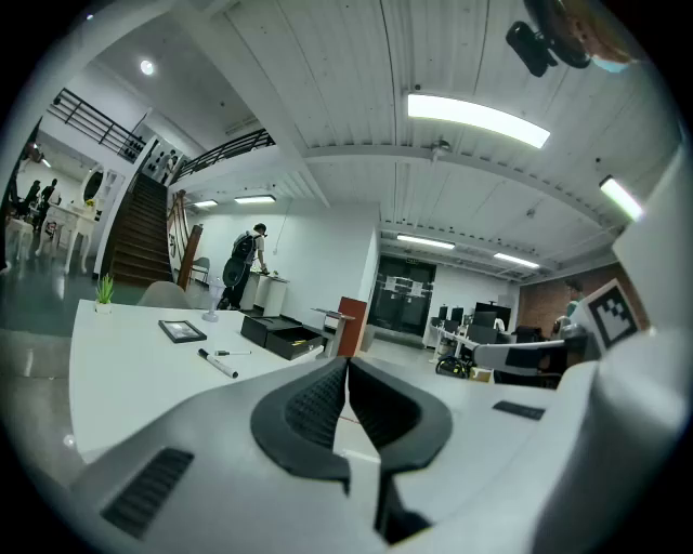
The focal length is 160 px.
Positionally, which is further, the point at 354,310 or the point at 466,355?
the point at 466,355

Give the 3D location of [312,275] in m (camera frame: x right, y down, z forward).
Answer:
(-0.633, -0.047, 3.058)

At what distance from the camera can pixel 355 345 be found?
260.1 cm

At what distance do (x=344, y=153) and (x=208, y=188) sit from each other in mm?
3654

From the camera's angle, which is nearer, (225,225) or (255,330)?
(255,330)

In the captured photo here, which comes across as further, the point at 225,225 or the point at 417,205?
the point at 225,225

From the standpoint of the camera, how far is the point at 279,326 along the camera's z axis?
65.5 cm

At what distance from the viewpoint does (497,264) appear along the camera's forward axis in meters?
3.75

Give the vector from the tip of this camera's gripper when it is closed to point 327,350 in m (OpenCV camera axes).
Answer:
(-0.288, 1.055, 2.271)

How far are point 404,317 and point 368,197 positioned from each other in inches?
148.35

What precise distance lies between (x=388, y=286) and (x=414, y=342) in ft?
6.56

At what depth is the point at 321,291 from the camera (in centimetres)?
295.9

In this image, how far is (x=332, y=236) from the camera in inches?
122.63

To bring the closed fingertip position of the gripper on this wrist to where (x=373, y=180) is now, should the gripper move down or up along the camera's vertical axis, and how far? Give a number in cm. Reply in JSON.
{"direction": "up", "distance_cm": 166.7}

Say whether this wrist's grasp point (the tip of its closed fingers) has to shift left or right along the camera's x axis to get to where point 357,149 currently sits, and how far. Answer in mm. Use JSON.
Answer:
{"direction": "right", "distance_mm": 145}

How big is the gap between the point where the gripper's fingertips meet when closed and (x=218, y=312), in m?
0.97

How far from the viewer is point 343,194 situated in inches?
118.37

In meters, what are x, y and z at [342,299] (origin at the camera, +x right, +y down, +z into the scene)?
(-0.055, 0.370, 2.809)

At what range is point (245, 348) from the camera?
484mm

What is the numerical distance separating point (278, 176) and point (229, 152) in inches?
72.27

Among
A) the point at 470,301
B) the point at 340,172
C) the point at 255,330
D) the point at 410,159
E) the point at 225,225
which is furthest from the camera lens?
the point at 470,301

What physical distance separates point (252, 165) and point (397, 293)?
501.6 cm

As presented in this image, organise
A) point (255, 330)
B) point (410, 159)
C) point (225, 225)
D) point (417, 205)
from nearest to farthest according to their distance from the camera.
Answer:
point (255, 330), point (410, 159), point (417, 205), point (225, 225)

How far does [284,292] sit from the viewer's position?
9.366ft

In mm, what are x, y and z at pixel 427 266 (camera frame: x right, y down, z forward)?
(2706, -372, 5126)

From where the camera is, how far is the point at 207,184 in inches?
111.78

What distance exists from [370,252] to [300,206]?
189.7cm
